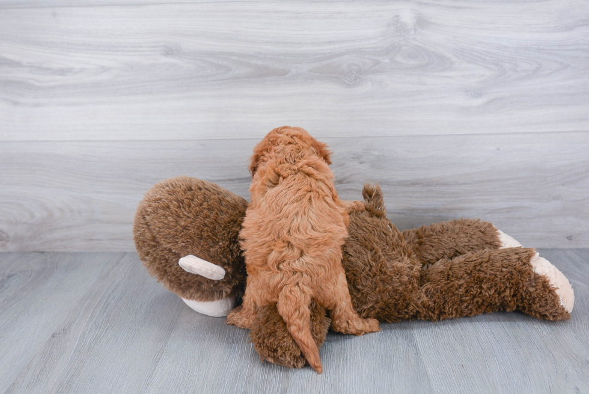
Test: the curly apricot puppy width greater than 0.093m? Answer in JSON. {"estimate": true}
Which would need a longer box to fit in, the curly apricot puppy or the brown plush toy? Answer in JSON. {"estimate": "brown plush toy"}
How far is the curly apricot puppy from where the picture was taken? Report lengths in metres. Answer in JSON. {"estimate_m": 0.583}
